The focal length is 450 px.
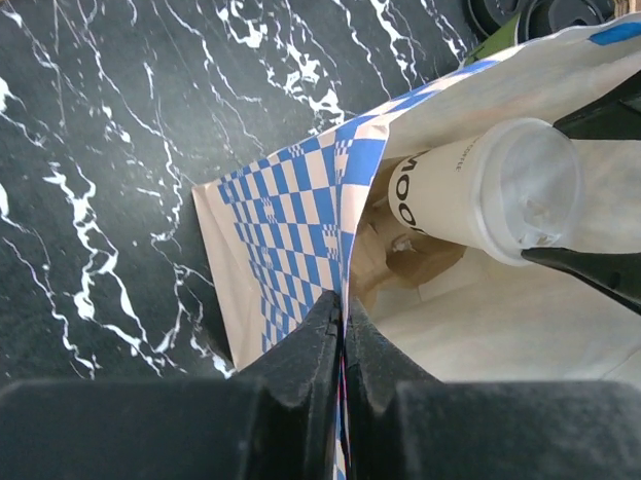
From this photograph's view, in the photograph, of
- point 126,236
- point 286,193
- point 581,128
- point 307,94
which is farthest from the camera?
point 307,94

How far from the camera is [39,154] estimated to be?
33.1cm

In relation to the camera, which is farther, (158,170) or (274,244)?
(158,170)

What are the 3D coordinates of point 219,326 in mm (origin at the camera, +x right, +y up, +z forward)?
(-83, -72, 373)

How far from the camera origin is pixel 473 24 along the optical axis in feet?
1.50

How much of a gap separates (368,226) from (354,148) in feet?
0.85

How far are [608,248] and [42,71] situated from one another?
0.41m

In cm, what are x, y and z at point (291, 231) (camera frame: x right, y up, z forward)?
(-1.1, 0.3, 18.0)

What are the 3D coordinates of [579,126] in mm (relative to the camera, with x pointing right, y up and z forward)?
(145, 63, 239)

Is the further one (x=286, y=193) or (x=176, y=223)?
(x=176, y=223)

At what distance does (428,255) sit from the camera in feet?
1.26

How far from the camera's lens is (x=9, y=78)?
1.069 feet

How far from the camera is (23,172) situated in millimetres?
328

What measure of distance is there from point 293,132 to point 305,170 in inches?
9.82

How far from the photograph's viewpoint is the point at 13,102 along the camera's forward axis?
1.070ft

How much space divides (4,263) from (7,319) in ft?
0.13

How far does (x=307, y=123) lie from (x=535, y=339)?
25.6 centimetres

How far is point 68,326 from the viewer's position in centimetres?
33.7

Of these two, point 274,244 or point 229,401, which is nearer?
point 229,401

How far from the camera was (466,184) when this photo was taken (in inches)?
9.86

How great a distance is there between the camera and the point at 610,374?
0.779 feet

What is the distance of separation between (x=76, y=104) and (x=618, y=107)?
35.4 centimetres

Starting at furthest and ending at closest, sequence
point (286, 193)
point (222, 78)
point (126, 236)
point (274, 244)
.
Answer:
point (222, 78) > point (126, 236) > point (274, 244) > point (286, 193)
